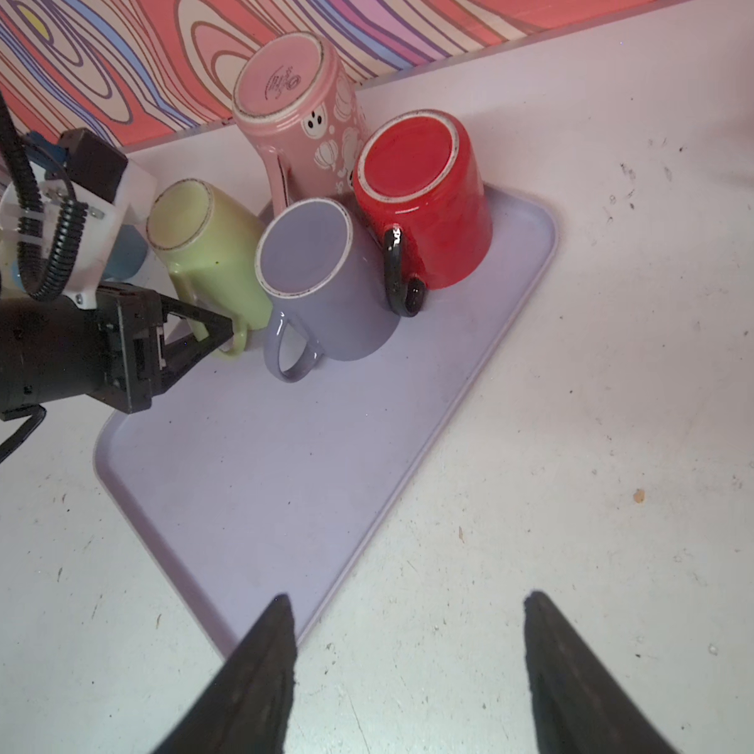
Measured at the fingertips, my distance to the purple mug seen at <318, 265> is 217mm.
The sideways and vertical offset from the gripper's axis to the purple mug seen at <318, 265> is 49mm to the left and 25mm up.
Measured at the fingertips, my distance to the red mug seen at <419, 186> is 233mm.
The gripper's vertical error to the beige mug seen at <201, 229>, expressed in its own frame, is 41mm up.
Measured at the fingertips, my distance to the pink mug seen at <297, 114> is 290mm.
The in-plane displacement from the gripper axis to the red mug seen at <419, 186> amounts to 15mm to the right and 67mm up.
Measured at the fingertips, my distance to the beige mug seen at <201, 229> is 280mm.
